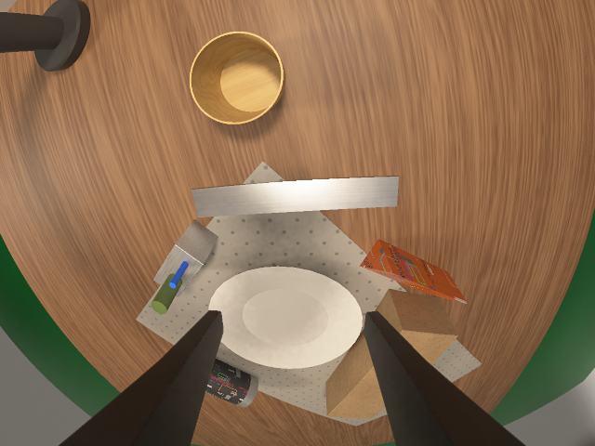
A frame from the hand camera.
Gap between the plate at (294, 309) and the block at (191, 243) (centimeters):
3
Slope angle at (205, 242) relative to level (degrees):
90
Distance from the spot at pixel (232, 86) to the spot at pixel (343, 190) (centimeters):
14
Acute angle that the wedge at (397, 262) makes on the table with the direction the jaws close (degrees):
25
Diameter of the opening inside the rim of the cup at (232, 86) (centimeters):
6
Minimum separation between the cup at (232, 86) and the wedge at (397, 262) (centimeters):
17
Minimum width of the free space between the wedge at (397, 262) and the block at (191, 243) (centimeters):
16
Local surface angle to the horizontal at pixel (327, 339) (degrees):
21
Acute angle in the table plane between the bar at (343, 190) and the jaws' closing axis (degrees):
5
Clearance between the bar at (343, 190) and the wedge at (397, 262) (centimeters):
4
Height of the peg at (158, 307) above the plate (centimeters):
4
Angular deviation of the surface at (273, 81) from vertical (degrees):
90
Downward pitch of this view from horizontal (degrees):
63
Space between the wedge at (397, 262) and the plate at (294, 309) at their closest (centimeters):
3
